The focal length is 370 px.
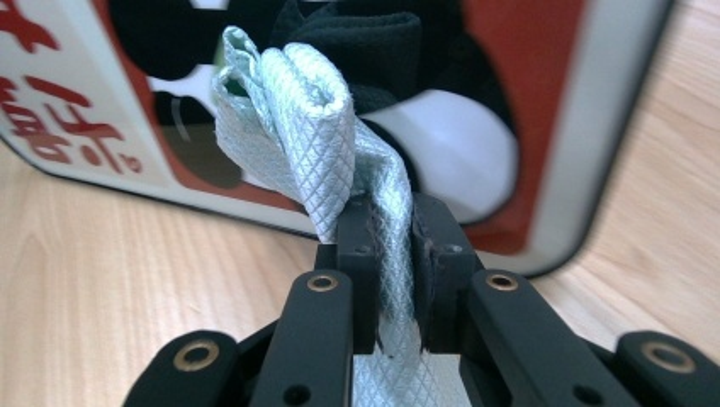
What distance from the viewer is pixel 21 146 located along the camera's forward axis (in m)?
0.201

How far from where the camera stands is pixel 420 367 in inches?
3.42

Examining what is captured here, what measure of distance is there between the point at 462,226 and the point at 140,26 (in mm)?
117

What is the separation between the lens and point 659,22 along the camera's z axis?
68 mm

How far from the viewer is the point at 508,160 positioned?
9.8cm

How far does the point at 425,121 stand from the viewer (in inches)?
3.98

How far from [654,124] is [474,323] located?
0.127 meters

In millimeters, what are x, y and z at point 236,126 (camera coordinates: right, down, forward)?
(-31, -20, 94)

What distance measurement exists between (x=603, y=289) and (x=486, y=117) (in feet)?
0.231

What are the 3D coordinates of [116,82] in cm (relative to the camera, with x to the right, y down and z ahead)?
(-8.8, -4.4, 13.3)

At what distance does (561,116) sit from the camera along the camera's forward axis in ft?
0.281

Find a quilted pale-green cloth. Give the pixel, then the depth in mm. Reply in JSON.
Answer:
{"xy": [313, 128], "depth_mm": 77}

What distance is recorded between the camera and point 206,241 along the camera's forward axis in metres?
0.169

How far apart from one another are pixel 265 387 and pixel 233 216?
0.130 m

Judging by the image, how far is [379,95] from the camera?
0.101m

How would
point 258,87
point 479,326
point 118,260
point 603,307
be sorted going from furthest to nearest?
point 118,260 → point 603,307 → point 258,87 → point 479,326

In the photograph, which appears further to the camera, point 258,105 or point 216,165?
point 216,165

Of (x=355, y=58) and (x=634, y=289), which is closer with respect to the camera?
(x=355, y=58)
